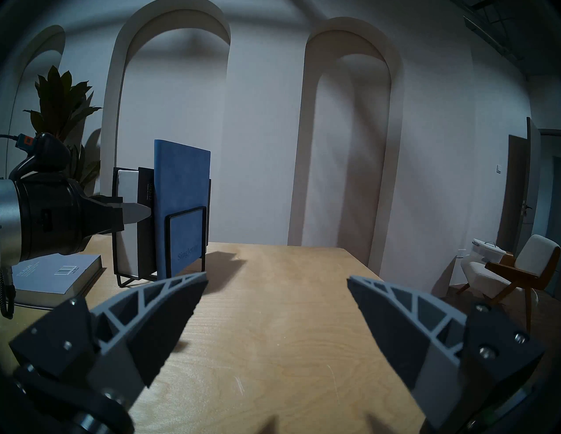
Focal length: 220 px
Let me know the depth of the rack near (168, 245).
=> ~0.31 m
Let me know the depth of the blue notebook near (182, 206).
=> ~0.36 m
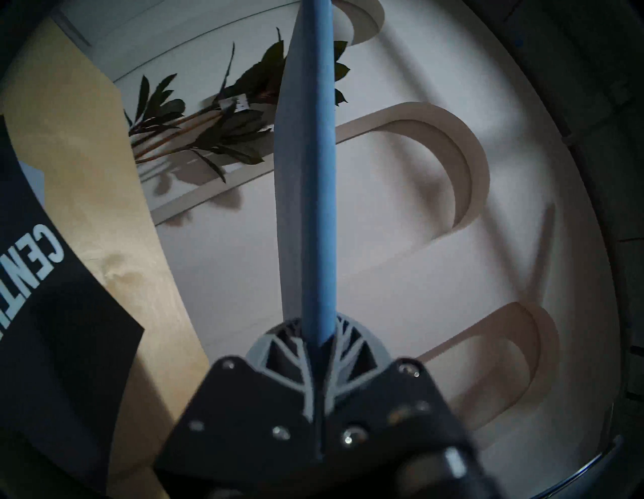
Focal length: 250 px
Let me know the depth of the point at (407, 153).
=> ~1.50 m
Let me know the depth of the point at (415, 83).
=> ~1.33 m
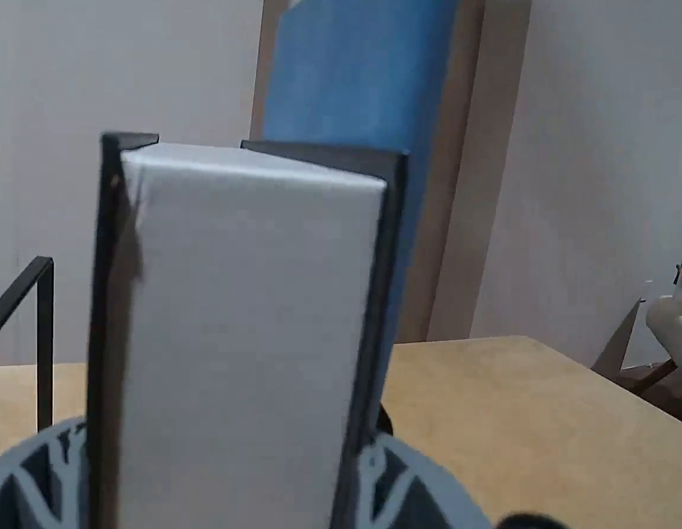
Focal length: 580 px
Let me know the depth of the black book near (244, 377).
=> ~0.09 m
Let me know the depth of the point at (568, 428).
=> ~0.45 m
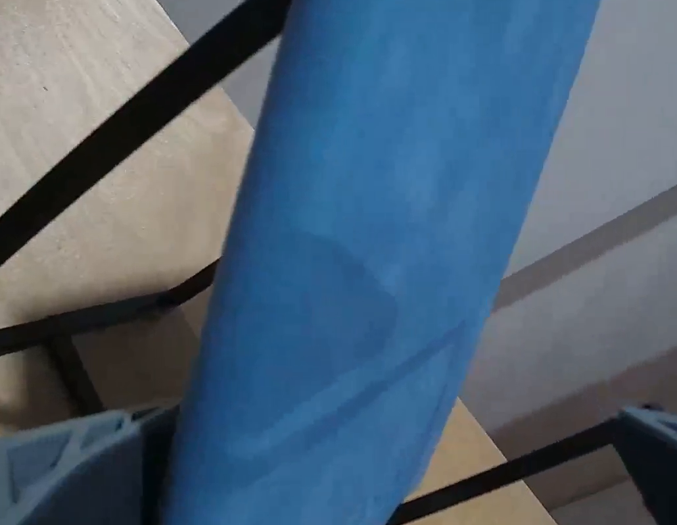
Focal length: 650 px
Let me know the depth of the point at (171, 295).
=> ~0.24 m
Let me know the depth of the thin blue notebook near (420, 145).
=> ~0.09 m
